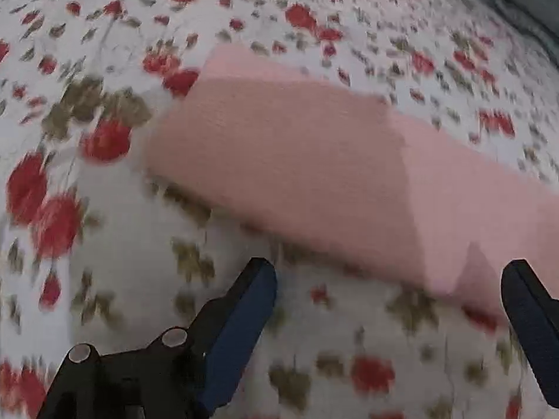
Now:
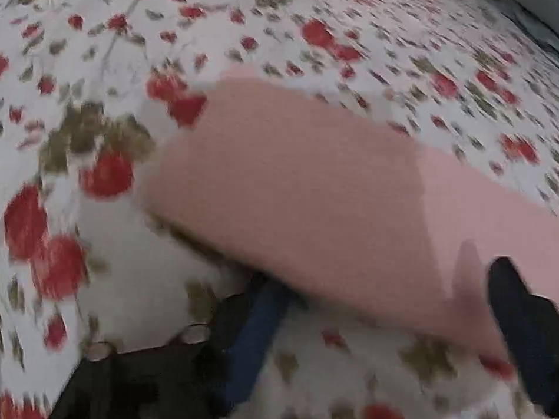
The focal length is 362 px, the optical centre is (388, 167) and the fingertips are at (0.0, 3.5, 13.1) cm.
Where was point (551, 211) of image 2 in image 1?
[529, 180]
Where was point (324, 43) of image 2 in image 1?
[307, 25]
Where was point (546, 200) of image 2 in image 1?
[523, 169]
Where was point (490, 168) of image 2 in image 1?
[468, 138]
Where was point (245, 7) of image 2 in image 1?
out of view
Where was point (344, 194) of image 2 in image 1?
[329, 153]
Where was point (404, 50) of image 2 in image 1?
[384, 32]
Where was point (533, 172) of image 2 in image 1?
[510, 144]
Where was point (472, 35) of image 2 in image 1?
[451, 19]
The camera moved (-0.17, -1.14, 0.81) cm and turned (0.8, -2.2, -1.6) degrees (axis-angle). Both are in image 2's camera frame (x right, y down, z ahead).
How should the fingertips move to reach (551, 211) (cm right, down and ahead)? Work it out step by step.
In image 1: (529, 180)
Lens distortion: too large to triangulate
Estimated depth ~ 17.7 cm
Right of the camera ~ 8.7 cm
Down from the camera ~ 2.3 cm
Offset = (right, down, depth) - fingertips = (8.7, 2.3, 17.7) - (0.0, 3.5, 13.1) = (8.7, -1.2, 4.6) cm
Would closing now pinch that exact spot? no
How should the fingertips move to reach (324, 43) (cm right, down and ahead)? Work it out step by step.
In image 1: (307, 25)
Lens distortion: too large to triangulate
Estimated depth ~ 17.1 cm
Right of the camera ~ -3.2 cm
Down from the camera ~ -6.2 cm
Offset = (right, down, depth) - fingertips = (-3.2, -6.2, 17.1) - (0.0, 3.5, 13.1) = (-3.2, -9.7, 4.0) cm
Would closing now pinch that exact spot? no
